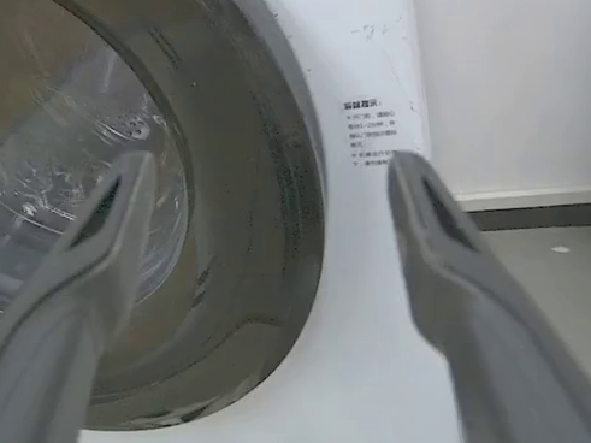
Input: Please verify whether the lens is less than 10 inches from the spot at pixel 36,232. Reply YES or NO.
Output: NO
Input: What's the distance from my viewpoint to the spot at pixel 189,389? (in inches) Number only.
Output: 18.6
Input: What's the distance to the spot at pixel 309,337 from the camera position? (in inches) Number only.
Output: 18.7
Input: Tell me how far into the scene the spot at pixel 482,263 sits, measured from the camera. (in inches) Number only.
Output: 3.6
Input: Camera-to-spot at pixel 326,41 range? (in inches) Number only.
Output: 13.1
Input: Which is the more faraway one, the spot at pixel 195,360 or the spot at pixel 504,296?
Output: spot at pixel 195,360
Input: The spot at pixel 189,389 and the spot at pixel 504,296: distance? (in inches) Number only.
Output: 16.5
